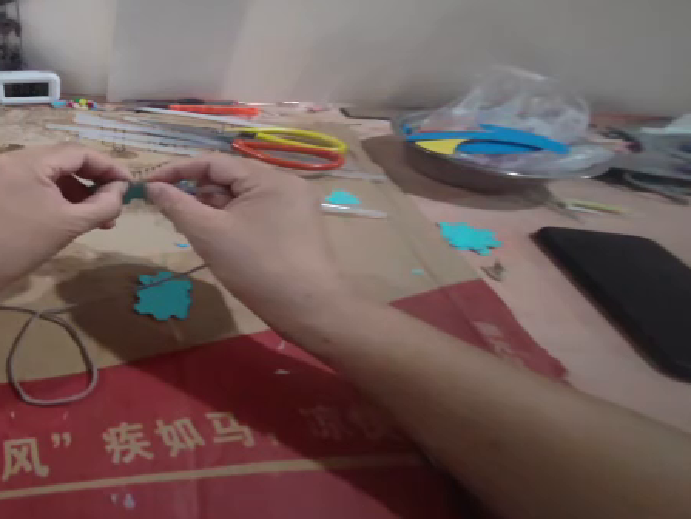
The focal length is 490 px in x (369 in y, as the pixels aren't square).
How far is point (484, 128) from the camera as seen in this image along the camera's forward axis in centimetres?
63.4

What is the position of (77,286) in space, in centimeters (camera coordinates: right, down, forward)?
(-15.5, 3.3, 30.2)

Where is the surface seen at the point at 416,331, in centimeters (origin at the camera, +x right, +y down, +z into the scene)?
(2.4, 3.9, 26.3)

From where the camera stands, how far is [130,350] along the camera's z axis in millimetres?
280

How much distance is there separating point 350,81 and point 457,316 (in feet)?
1.412

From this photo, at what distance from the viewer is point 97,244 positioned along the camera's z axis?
34.5 centimetres

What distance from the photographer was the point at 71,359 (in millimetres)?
257

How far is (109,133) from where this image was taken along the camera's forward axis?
48.1 cm

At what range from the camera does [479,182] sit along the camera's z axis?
61.9 cm

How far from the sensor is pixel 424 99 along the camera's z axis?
0.759 m

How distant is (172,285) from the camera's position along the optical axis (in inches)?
13.02

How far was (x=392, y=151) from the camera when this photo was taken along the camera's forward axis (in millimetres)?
620

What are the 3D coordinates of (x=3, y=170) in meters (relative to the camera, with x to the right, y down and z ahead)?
(-0.145, -0.051, 0.195)
